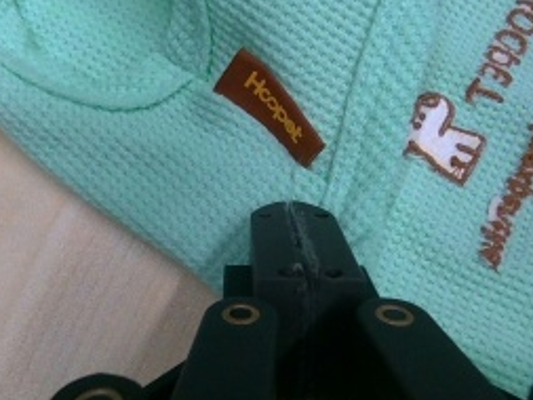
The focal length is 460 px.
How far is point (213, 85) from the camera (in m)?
0.101
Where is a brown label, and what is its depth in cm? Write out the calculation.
Position in the image: (249, 85)
Edges: (227, 67), (322, 148)
Size in the image = √((322 − 227)² + (148 − 67)²) = 125 px
Real size ≈ 2.7 cm
Depth = focal length × real size / size in the image = 460 × 2.7 / 125 = 9.9 cm
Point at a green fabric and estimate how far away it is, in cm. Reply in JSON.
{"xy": [83, 47], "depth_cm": 10.4}
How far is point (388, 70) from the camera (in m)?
0.098
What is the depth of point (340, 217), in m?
0.097
